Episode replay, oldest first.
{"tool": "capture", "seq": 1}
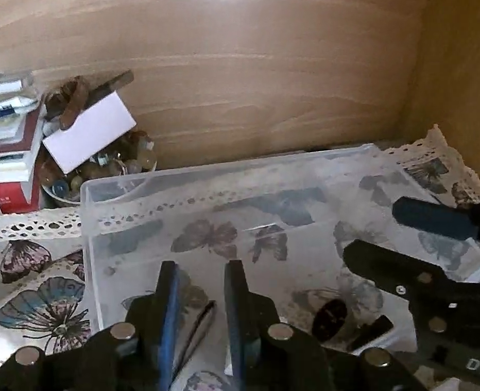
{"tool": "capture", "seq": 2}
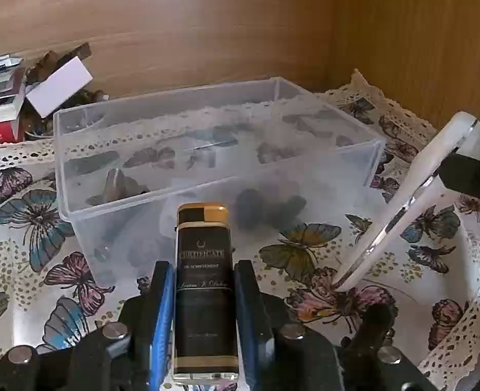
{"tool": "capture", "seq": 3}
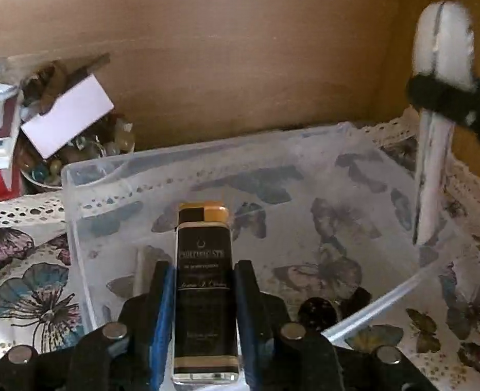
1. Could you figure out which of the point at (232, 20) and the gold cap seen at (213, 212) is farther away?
point at (232, 20)
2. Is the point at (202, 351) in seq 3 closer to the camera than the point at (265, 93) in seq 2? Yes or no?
Yes
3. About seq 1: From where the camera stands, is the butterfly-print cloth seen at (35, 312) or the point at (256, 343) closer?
point at (256, 343)
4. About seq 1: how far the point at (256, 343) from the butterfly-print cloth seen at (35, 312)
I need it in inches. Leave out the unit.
7.0
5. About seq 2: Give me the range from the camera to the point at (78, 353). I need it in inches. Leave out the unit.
2.5
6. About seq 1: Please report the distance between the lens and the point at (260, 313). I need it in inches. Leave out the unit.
3.4
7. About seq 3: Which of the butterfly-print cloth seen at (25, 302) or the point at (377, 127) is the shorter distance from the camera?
butterfly-print cloth seen at (25, 302)
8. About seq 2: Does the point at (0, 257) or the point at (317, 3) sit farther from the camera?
point at (317, 3)
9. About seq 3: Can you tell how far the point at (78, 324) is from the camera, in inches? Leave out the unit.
6.8
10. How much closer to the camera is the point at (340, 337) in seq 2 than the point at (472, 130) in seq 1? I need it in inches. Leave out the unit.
6.3
